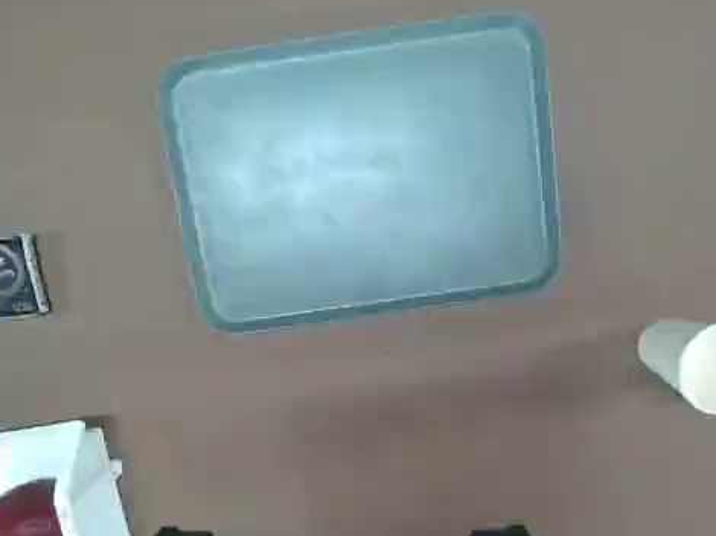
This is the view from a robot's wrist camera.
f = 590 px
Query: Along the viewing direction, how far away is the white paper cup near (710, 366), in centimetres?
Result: It's roughly 49.3 cm from the lens.
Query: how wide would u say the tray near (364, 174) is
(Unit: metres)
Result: roughly 0.253 m
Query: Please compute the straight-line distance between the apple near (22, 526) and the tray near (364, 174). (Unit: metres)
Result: roughly 0.460 m
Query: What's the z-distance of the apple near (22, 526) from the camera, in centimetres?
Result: The depth is 54.7 cm.
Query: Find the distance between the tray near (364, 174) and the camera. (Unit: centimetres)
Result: Roughly 55.2 cm.
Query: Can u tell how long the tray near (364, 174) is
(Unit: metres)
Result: Roughly 0.358 m.
